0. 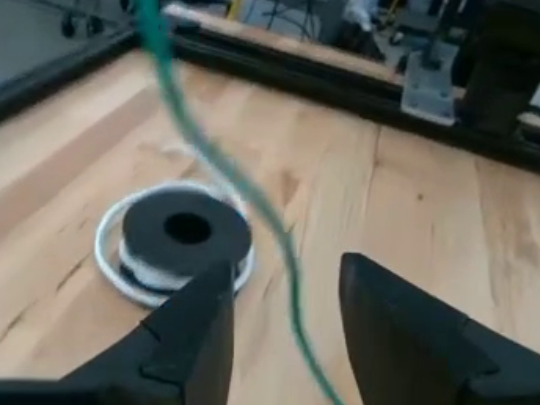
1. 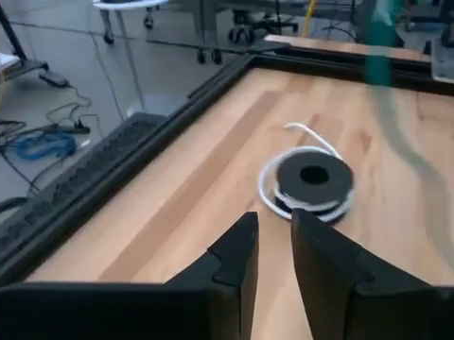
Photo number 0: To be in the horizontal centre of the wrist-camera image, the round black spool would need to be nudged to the right.
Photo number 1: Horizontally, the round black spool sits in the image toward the right.
